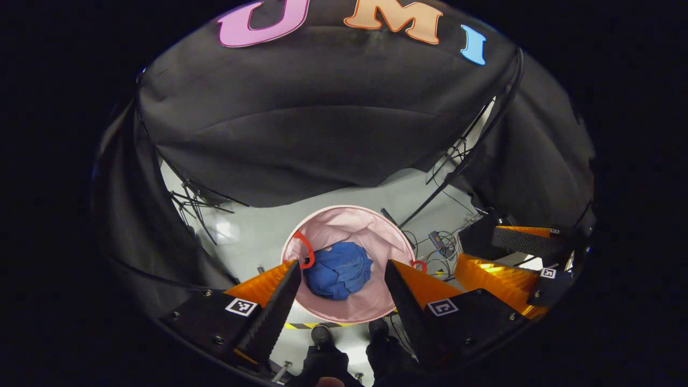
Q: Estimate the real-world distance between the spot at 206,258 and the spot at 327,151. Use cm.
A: 82.9
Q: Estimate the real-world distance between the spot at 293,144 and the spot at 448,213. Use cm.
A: 105.5
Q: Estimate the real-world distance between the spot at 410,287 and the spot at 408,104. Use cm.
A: 56.9
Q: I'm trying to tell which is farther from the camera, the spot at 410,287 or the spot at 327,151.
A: spot at 327,151
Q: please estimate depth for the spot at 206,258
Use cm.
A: 60.1
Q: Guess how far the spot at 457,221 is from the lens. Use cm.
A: 99.1
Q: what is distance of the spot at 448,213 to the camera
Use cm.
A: 101.4
